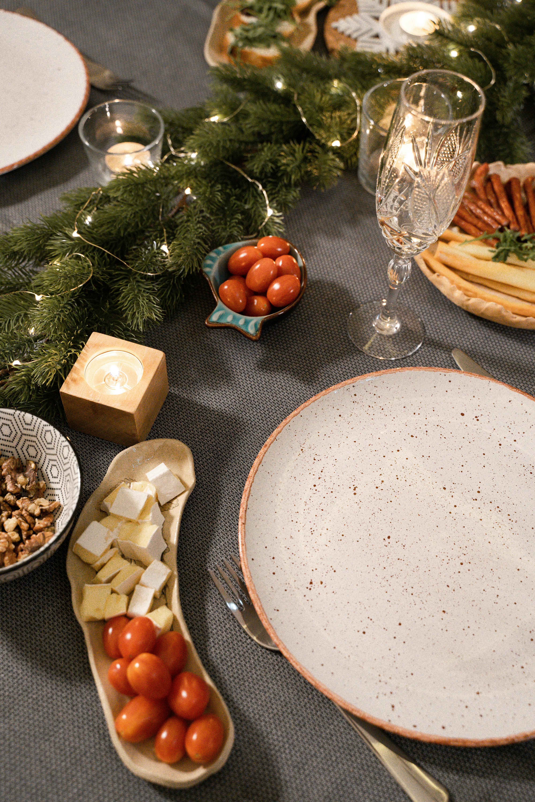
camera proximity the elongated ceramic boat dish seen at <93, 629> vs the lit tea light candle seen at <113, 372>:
elongated ceramic boat dish
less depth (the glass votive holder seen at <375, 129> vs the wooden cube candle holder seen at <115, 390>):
wooden cube candle holder
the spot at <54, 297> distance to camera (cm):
61.2
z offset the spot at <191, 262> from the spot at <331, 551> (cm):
13.3
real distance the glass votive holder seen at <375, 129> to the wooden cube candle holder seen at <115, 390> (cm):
33.0
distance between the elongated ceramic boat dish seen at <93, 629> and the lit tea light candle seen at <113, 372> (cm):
18.2
